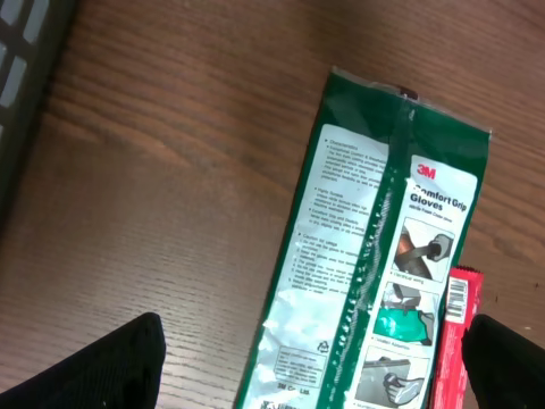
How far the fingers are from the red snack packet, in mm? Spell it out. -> Two hundred twenty-seven millimetres
